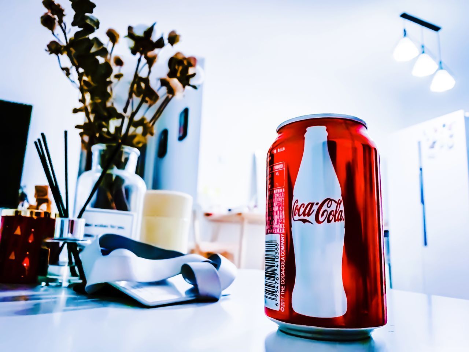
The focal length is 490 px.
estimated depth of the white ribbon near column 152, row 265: 40.0 centimetres.
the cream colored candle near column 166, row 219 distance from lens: 55.9 centimetres.
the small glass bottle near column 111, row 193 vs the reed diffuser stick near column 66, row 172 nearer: The reed diffuser stick.
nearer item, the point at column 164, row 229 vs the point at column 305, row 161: The point at column 305, row 161.
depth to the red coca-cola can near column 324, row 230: 29.1 centimetres.
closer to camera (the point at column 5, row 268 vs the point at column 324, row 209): The point at column 324, row 209.
